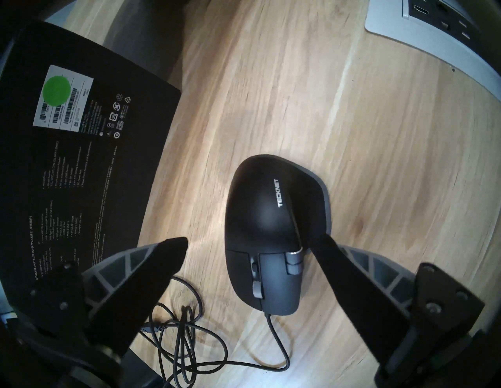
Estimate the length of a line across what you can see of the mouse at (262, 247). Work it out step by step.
Physical size: about 11.6 cm
Opposite edges: (241, 299), (298, 165)
Size in the image = sqrt((298 - 241)^2 + (299 - 165)^2) = 146 px
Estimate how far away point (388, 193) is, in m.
0.13
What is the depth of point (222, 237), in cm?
17.6
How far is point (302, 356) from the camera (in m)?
0.15
